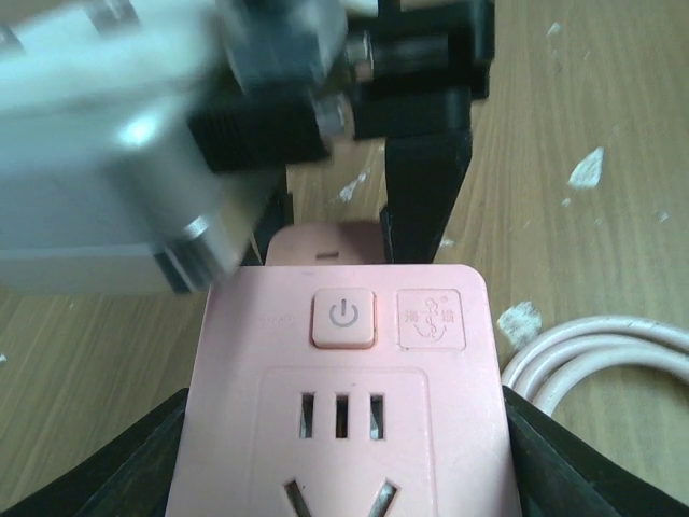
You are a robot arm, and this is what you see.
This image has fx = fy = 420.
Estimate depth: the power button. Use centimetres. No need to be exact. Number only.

8

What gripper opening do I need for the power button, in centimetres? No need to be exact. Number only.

1

